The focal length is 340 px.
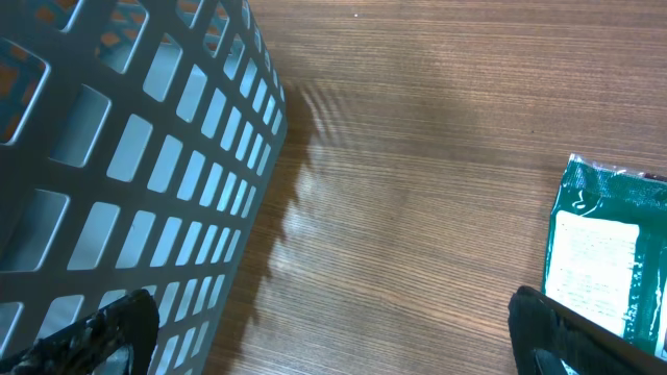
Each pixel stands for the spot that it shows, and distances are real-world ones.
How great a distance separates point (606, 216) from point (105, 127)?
320 millimetres

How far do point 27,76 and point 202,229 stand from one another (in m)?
0.298

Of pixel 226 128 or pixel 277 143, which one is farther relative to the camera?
pixel 277 143

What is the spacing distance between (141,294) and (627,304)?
30.0 cm

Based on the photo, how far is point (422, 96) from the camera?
31.8 cm

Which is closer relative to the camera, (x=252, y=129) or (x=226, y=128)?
(x=226, y=128)

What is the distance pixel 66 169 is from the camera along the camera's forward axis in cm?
11.7

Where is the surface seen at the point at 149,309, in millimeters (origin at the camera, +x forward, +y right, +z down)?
(85, -47, 31)

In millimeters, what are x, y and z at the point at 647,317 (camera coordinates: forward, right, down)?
(231, 215, 89)

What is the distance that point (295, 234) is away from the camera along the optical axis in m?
0.311

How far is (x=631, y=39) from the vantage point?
290 mm

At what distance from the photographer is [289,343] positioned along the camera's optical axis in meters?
0.290

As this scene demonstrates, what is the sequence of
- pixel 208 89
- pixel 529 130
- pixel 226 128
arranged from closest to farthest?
1. pixel 208 89
2. pixel 226 128
3. pixel 529 130

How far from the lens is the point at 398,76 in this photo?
0.327m

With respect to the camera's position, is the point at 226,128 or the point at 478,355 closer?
the point at 226,128

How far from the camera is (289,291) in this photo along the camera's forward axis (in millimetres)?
301

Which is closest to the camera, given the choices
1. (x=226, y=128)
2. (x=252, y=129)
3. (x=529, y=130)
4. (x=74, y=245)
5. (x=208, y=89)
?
(x=74, y=245)

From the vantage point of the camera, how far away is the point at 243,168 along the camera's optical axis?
246 mm

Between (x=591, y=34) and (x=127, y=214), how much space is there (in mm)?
383

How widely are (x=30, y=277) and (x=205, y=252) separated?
0.111 m

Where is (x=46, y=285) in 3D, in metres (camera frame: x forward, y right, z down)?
(0.119, -0.103, 0.035)

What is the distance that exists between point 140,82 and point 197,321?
17.2 cm

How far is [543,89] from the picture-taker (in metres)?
0.296
